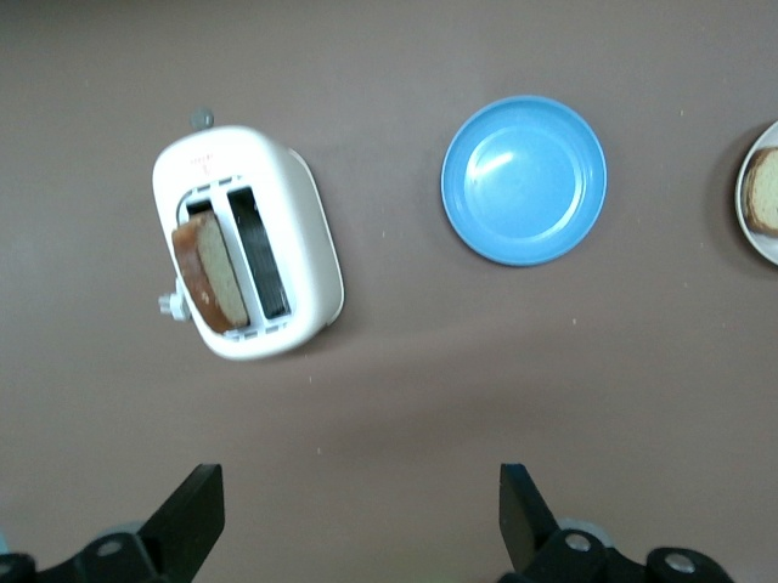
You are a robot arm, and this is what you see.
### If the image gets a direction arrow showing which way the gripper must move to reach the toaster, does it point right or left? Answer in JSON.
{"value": "left"}

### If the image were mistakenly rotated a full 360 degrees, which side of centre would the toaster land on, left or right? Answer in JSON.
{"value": "left"}

